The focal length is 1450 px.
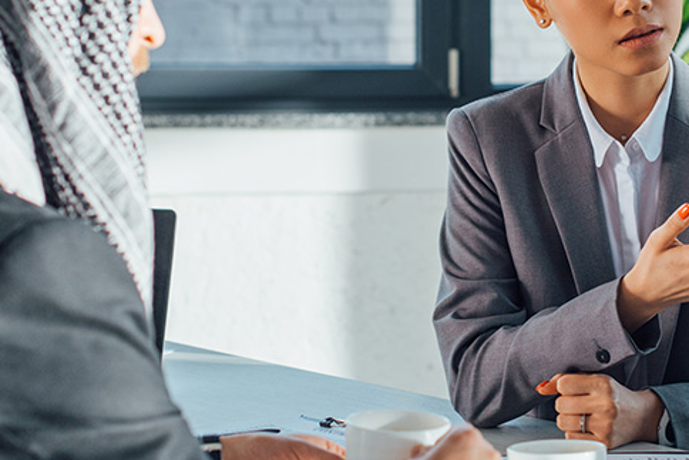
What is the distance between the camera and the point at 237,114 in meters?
3.62

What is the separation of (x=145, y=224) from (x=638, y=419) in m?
0.87

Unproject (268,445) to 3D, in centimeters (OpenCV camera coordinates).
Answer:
(-7, 22, 149)

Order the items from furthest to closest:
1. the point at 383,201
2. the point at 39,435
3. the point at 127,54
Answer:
the point at 383,201 > the point at 127,54 > the point at 39,435

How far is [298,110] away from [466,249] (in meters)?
1.60

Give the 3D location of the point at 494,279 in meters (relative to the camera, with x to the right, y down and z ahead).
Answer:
(0.22, 0.07, 2.12)

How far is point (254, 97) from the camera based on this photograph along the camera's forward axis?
3.69 meters

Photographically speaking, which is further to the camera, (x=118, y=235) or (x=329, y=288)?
(x=329, y=288)

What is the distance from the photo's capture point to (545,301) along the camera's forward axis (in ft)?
6.84

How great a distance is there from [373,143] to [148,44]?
2.21 metres

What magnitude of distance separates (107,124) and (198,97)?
2.59 m

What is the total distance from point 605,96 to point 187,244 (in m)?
1.67

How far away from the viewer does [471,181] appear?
2.17 m

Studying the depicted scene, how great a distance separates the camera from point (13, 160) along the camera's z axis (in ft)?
3.43

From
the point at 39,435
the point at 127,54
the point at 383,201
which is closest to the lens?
the point at 39,435

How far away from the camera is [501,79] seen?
4.43m

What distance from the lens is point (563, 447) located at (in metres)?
1.40

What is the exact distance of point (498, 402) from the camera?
6.33 feet

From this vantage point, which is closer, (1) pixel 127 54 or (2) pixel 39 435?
(2) pixel 39 435

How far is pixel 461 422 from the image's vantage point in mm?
1919

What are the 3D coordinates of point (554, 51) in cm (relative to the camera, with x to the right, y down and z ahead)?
(66, -56, 453)

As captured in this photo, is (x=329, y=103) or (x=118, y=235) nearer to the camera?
(x=118, y=235)

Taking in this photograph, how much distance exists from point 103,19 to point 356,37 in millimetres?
2929
